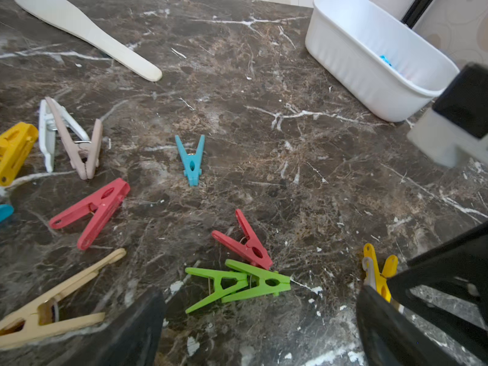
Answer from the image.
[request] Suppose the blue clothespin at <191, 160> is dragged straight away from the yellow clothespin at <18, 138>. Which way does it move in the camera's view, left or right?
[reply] right
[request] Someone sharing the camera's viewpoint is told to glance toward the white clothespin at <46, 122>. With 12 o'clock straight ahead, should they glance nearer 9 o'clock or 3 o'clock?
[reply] 9 o'clock
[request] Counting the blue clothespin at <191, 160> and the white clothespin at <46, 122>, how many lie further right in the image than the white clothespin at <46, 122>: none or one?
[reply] one
